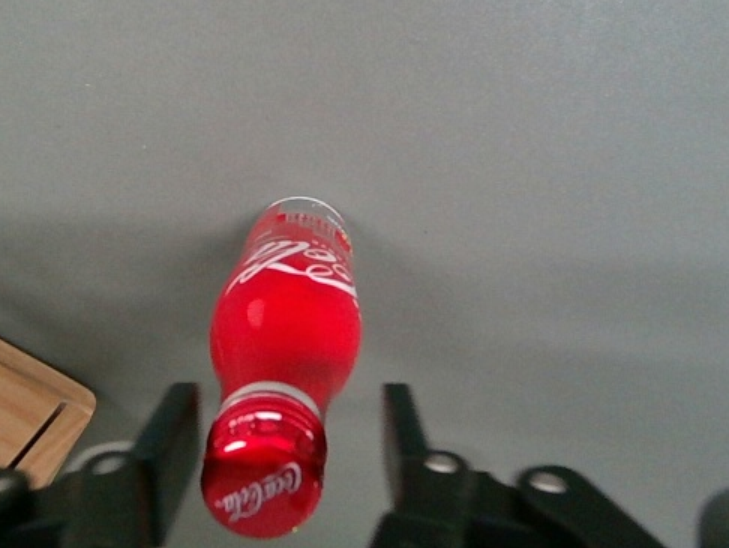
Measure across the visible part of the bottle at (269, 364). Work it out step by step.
Real span ≈ 4.1 cm
Edges: (212, 350), (343, 383)
Span in pixels = √((343 − 212)² + (383 − 350)²) = 135 px
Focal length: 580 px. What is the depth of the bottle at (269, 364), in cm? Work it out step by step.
Depth = focal length × real span ÷ span in pixels = 580 × 4.1 ÷ 135 = 17.6 cm
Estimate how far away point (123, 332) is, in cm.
31.5
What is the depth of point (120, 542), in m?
0.08
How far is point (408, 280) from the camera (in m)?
0.31
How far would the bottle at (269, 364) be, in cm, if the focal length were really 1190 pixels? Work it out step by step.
Depth = focal length × real span ÷ span in pixels = 1190 × 4.1 ÷ 135 = 36.1 cm
